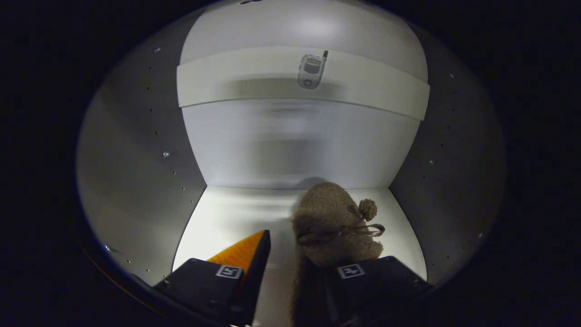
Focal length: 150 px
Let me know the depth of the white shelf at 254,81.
About 13.6 centimeters.

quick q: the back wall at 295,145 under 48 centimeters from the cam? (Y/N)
Y

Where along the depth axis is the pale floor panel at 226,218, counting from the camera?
It's 19.0 centimeters away.

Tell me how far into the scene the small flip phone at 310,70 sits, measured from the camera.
13.0 centimeters or so.

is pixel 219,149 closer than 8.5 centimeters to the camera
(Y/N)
N

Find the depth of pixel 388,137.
Roughly 18.7 centimeters.

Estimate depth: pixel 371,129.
I'd say 18.0 centimeters.

